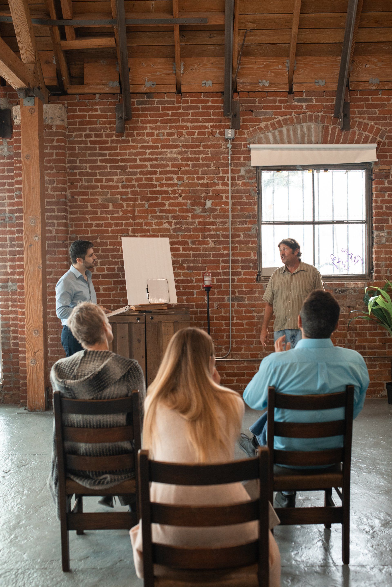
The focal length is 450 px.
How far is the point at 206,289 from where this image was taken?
5.09m

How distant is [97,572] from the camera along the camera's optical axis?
2.21m

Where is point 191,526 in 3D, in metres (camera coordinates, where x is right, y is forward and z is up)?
(-0.01, 1.36, -0.70)

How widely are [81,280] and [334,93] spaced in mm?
3586

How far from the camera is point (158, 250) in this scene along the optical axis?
16.6ft

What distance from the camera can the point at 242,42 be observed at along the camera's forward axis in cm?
508

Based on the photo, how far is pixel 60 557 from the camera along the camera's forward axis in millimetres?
2350

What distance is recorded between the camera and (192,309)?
5332 millimetres

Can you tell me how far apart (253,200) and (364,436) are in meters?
2.80

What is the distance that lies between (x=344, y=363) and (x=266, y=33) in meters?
4.28

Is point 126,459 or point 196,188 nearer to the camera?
point 126,459

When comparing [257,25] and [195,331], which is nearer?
[195,331]

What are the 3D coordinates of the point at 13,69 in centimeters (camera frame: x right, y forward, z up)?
(-174, 431, 214)

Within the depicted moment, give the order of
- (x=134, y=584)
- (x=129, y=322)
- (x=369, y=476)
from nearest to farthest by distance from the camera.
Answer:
(x=134, y=584) → (x=369, y=476) → (x=129, y=322)

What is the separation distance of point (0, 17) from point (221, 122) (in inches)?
99.9

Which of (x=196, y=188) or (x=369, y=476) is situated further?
(x=196, y=188)

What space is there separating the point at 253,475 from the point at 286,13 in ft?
16.8

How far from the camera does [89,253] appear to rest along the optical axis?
4.48 m

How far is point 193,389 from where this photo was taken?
5.15ft

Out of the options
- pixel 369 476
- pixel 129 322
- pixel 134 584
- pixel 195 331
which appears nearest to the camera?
pixel 195 331

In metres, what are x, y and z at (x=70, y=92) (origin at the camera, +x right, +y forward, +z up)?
(-1.45, 5.20, 2.31)

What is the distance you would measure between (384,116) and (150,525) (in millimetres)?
5292

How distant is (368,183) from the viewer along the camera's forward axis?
17.5ft
